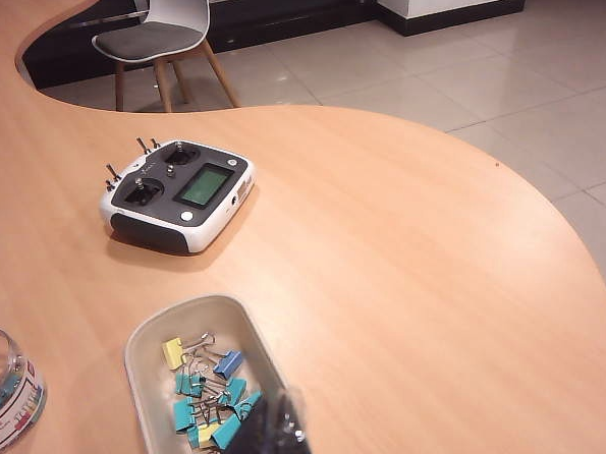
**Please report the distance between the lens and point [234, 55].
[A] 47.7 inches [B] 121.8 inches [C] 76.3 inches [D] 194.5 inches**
[B] 121.8 inches

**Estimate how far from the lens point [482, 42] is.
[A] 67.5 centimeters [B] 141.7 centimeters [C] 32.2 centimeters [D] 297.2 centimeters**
[D] 297.2 centimeters

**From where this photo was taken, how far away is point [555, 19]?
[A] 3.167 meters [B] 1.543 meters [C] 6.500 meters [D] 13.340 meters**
[A] 3.167 meters

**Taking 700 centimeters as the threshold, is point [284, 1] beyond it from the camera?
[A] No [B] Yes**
[A] No

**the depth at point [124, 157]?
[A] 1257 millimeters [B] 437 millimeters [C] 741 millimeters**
[C] 741 millimeters

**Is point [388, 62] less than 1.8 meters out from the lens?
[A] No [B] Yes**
[A] No

